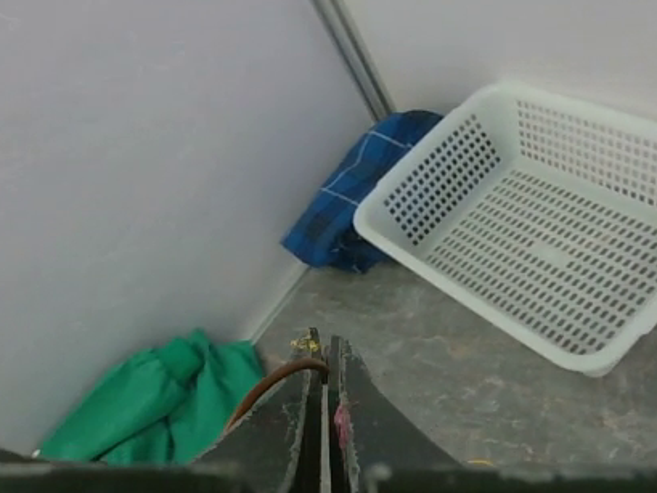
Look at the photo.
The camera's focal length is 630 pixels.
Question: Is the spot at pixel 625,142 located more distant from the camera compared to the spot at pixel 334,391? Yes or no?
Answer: Yes.

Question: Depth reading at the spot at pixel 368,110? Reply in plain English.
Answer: The spot at pixel 368,110 sits 95.6cm from the camera.

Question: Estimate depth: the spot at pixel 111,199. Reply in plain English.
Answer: From where the picture was taken, the spot at pixel 111,199 is about 72.8cm away.

